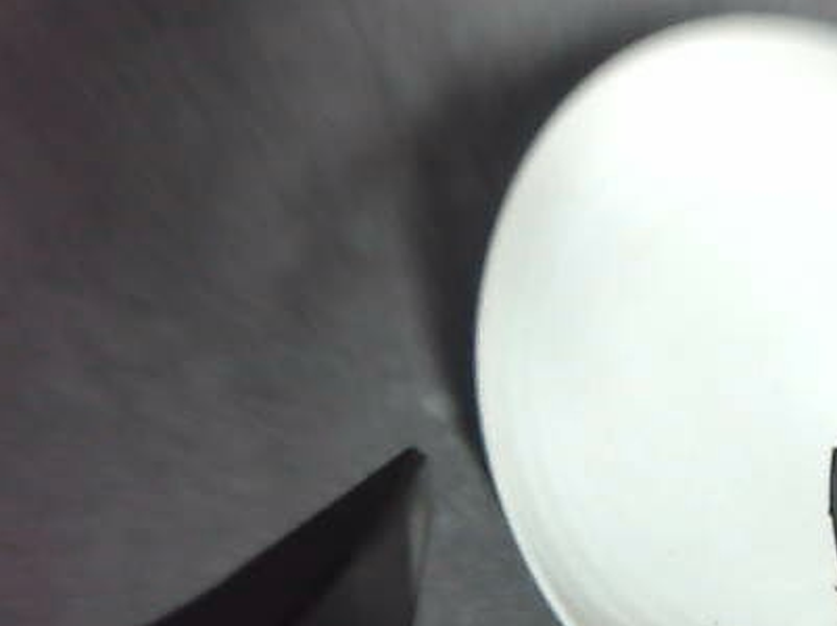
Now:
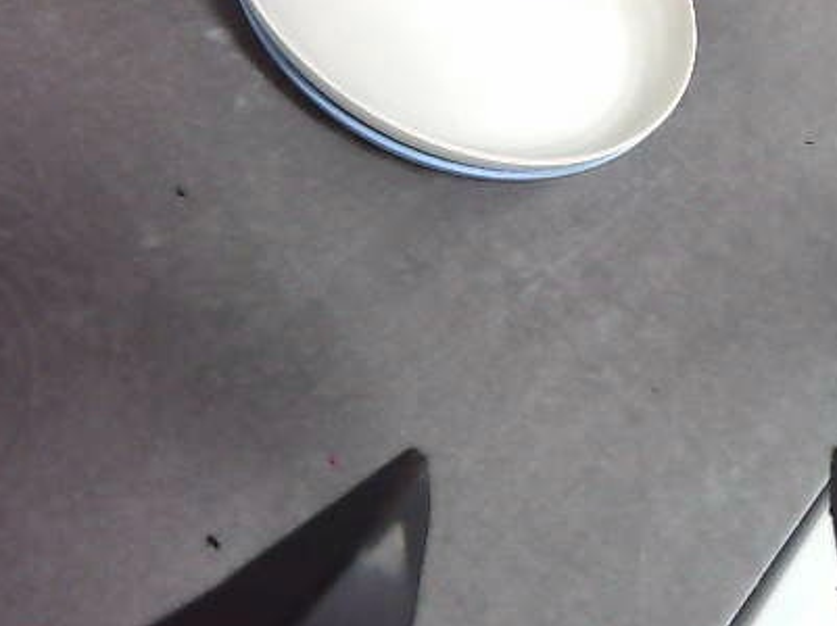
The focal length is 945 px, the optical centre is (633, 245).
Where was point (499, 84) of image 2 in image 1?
[787, 511]
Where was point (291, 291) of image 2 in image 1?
out of view
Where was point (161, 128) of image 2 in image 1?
hidden
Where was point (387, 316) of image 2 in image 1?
out of view
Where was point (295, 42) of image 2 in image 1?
[535, 446]
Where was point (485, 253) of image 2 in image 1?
out of view
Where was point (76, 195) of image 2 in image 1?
out of view
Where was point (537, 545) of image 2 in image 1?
out of view
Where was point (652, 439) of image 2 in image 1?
out of view
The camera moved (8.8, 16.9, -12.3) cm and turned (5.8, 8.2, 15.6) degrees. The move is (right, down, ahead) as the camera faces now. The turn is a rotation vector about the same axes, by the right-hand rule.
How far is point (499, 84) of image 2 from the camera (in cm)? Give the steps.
Match in image 1: (787, 511)
Lens distortion: small
With the camera's turn undone = (787, 511) rotated by (-5.8, -8.2, -15.6) degrees = (734, 576)
Parallax in y = 576 − 84 = 492 px
Pixels from centre = 576 − 245 = 331 px
Depth = (focal length × move down − pixels from centre × move ahead) / parallax = (945 × 16.9 − 331 × (-12.3)) / 492 = (15970.5 − (-4071.3)) / 492 = 20041.8 / 492 = 40.7 cm
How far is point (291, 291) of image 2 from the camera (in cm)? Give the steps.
Match in image 1: out of view, so can't triangulate
Estimated depth ≈ 34.2 cm
